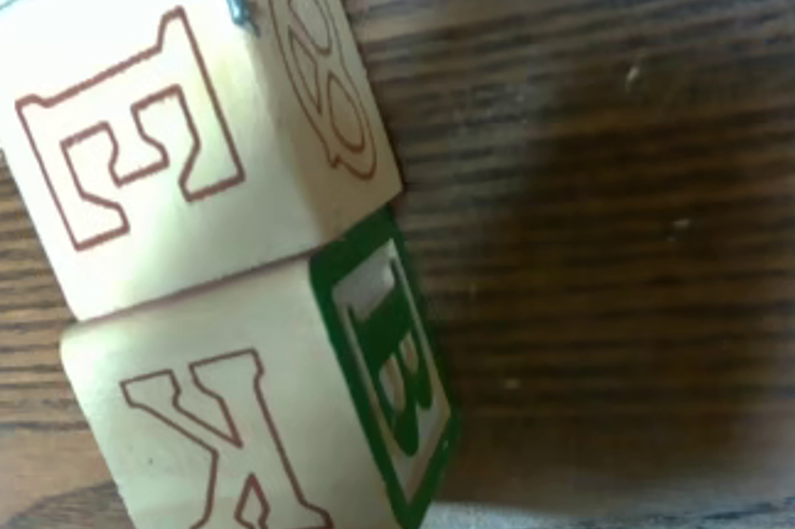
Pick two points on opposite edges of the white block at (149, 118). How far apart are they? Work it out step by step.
Actual size ≈ 3.9 cm
Edge pixels: (15, 174), (351, 34)
Size in the image = √((351 − 15)² + (174 − 34)²) = 364 px
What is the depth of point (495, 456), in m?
0.10
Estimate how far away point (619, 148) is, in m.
0.09
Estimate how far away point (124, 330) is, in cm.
8.1
